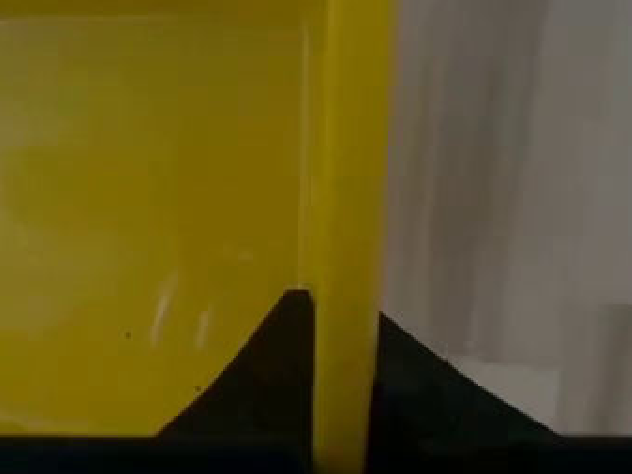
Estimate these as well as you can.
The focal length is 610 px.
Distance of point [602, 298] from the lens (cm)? 19.8 cm from the camera.
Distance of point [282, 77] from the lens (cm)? 16.3 cm from the camera.
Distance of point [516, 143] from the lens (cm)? 19.1 cm from the camera.
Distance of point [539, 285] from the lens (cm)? 20.0 cm from the camera.
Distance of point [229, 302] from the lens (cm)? 18.1 cm from the camera.
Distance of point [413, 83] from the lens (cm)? 19.0 cm from the camera.
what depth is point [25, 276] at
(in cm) Close to 18.6 cm.
